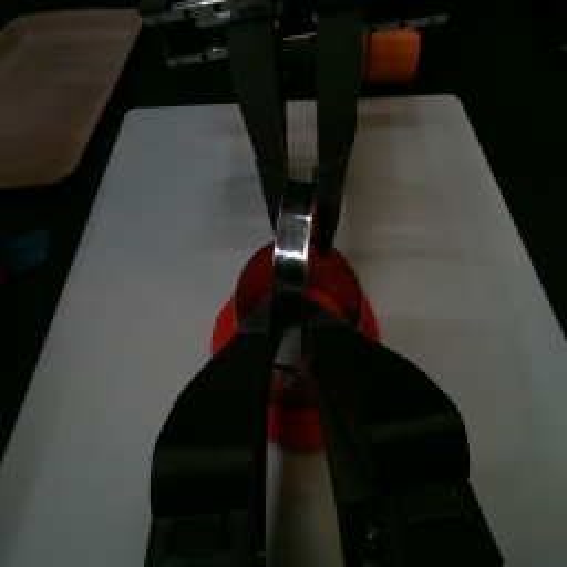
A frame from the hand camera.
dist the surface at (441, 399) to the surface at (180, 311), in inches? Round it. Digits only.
7
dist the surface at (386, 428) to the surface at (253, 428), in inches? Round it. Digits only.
1
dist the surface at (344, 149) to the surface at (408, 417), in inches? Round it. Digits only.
5
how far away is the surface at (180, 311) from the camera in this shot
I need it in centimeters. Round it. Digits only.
21
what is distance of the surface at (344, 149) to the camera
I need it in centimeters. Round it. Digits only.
18
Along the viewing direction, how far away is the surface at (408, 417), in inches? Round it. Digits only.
3
